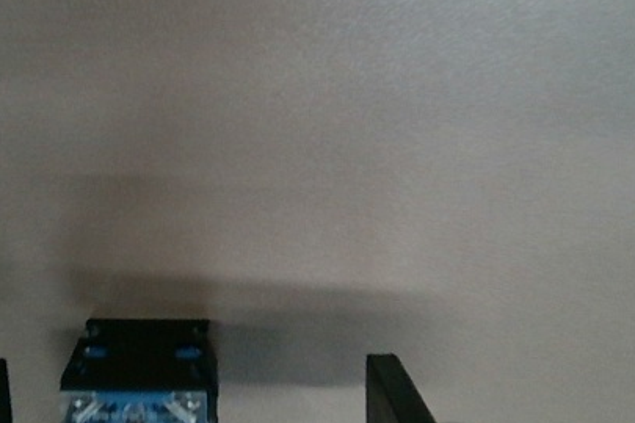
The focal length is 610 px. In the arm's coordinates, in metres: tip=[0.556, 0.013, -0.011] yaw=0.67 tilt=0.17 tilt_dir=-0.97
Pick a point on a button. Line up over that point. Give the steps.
Button: at (135, 417)
Going straight down, the gripper lands at: (188, 367)
Error right in the picture ≈ -0.009 m
Error up in the picture ≈ 0.011 m, after correcting for the viewing angle (in raw pixels, the point is below the landing spot)
Picture right, in the arm's axes = (cos(yaw), sin(yaw)) = (cos(0.67), sin(0.67)) = (0.784, 0.621)
Picture up, in the arm's axes = (-sin(yaw), cos(yaw)) = (-0.621, 0.784)
Move = error right * picture right + error up * picture up = -0.009 * (0.784, 0.621) + 0.011 * (-0.621, 0.784) = (-0.014, 0.003) m
Target = tip + move = (0.556, 0.013) + (-0.014, 0.003) = (0.542, 0.016) m
Distance to move = sqrt((-0.014)^2 + 0.003^2) = 0.014 m
Lined up to begin with (within 0.02 m)? 0.014 < 0.02, so yes
